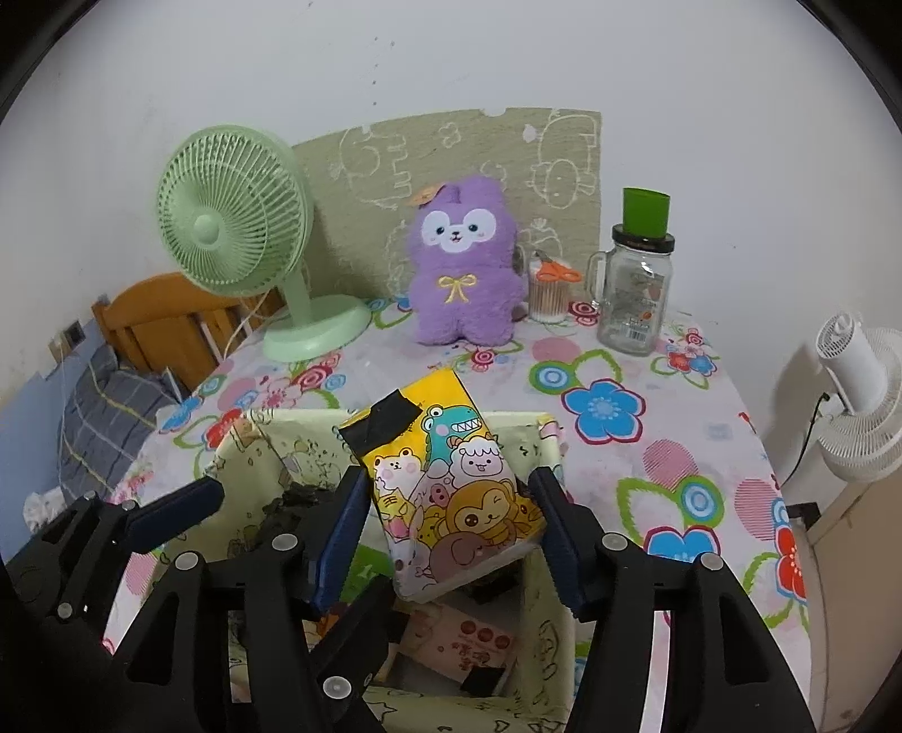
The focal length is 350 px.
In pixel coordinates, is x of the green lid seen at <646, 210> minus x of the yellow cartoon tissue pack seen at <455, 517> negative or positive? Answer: Positive
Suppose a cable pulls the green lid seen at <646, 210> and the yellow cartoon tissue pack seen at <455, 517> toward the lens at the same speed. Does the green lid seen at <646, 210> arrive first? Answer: No
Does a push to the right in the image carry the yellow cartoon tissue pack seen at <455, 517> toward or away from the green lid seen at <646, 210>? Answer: Toward
